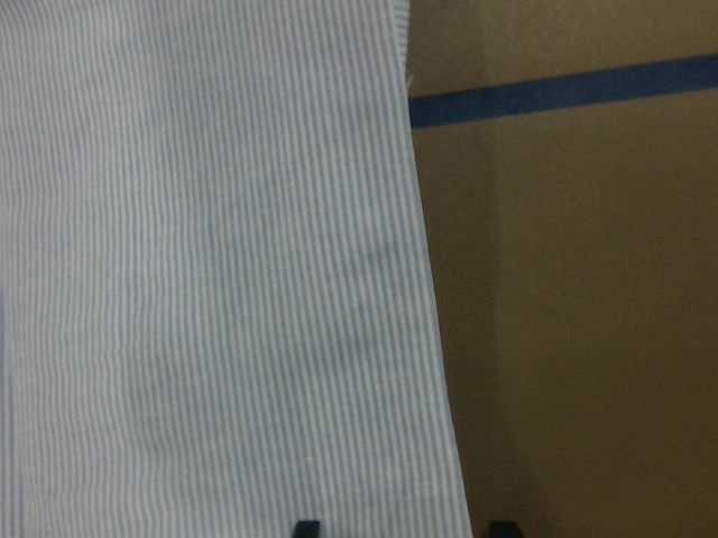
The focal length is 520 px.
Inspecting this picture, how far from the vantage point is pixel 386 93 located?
158mm

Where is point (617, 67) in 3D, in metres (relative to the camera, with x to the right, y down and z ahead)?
(0.075, -0.059, 0.152)

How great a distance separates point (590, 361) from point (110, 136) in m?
0.171

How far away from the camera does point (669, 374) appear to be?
0.487ft

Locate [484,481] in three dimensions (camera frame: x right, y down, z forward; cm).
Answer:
(3.8, 6.5, 15.8)

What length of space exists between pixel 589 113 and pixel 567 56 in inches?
0.73

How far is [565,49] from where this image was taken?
0.508ft

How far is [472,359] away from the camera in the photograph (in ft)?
0.521

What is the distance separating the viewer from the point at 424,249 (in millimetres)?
154

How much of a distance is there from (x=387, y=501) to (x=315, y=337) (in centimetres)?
5.3

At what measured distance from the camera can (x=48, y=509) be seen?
0.177m

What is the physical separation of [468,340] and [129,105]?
13.7 centimetres

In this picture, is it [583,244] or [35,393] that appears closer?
[583,244]

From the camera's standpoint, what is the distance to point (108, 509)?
172mm

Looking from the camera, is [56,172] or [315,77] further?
[56,172]

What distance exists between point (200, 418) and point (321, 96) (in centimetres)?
10.9

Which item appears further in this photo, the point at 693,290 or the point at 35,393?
the point at 35,393

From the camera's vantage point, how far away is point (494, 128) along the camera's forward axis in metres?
0.159

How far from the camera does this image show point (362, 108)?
0.159 m

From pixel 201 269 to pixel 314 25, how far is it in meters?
0.085

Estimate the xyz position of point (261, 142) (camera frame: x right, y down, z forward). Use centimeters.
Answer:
(-3.1, -4.0, 16.5)
